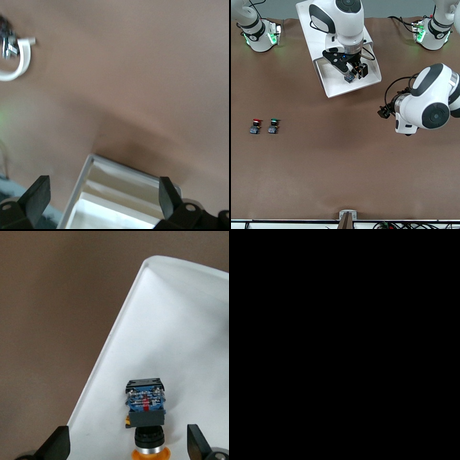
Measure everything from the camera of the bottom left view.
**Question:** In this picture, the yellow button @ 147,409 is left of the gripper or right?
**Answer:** Right, that's it.

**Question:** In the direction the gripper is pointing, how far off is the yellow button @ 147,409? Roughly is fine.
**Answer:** About 4 centimeters along the axis.

